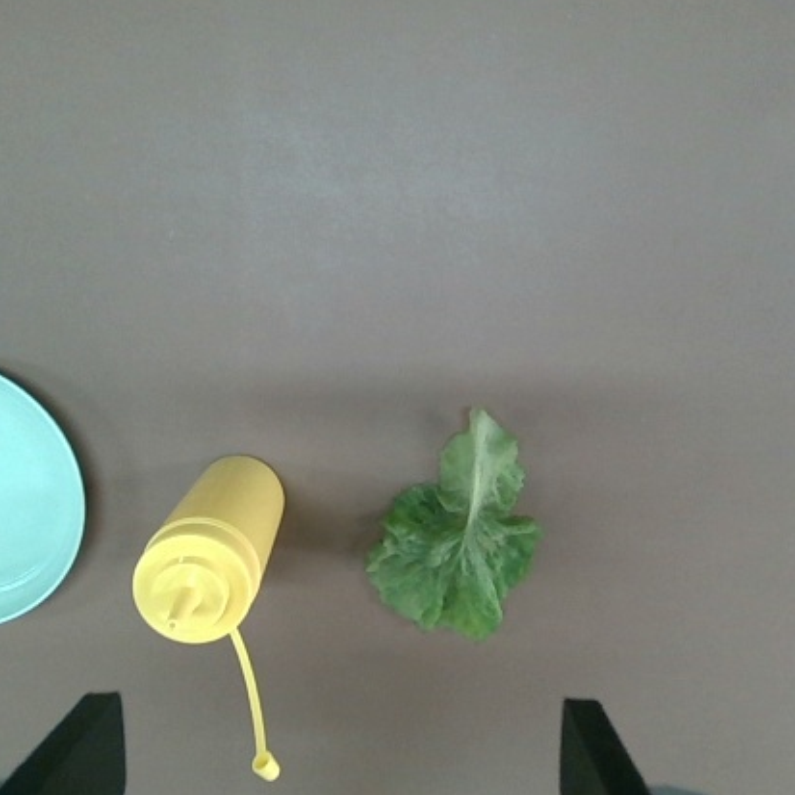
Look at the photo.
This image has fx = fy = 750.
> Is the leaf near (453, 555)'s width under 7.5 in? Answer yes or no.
Yes.
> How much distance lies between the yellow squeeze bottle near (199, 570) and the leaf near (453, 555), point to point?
21.5 cm.
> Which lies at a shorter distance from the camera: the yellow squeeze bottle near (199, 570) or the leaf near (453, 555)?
The yellow squeeze bottle.
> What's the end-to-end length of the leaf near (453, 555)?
15.5 cm.
